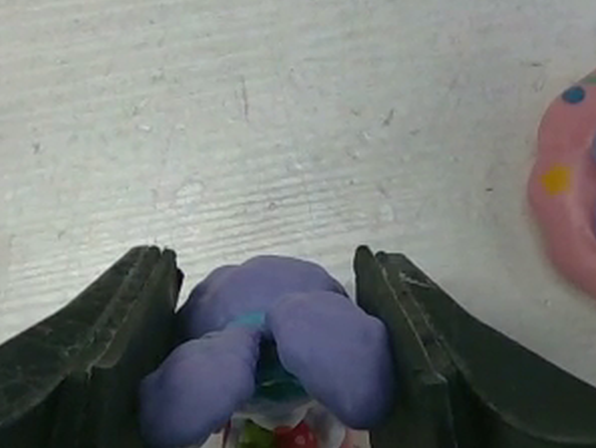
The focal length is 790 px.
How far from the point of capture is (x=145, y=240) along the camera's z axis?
0.635 ft

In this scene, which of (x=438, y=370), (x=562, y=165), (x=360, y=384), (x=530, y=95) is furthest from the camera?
(x=530, y=95)

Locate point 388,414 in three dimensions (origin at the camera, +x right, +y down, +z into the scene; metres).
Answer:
(0.012, 0.025, 0.109)

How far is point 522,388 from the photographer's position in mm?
83

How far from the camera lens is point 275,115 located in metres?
0.19

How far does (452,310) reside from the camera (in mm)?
110

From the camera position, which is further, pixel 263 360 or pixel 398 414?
pixel 263 360

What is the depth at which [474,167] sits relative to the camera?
18.9 centimetres

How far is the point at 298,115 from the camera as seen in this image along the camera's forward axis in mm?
194

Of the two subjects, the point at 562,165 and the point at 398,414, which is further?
the point at 562,165

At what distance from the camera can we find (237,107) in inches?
7.70

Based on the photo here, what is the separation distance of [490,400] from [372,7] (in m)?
0.14

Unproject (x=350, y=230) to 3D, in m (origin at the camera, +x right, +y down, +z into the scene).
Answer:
(0.012, 0.001, 0.189)

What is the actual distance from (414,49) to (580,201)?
5.6 centimetres

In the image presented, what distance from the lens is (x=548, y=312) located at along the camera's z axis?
0.18 meters

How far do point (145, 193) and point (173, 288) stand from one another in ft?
0.20

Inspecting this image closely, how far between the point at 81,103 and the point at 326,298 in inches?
4.20

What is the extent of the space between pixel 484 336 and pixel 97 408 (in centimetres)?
4.7

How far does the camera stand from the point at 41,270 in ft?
0.64

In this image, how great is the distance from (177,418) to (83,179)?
10.4cm

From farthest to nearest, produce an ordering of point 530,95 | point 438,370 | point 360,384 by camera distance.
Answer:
point 530,95 → point 360,384 → point 438,370

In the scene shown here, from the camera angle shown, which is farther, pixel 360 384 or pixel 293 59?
pixel 293 59

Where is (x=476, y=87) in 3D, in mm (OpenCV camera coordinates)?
(43, -33, 191)
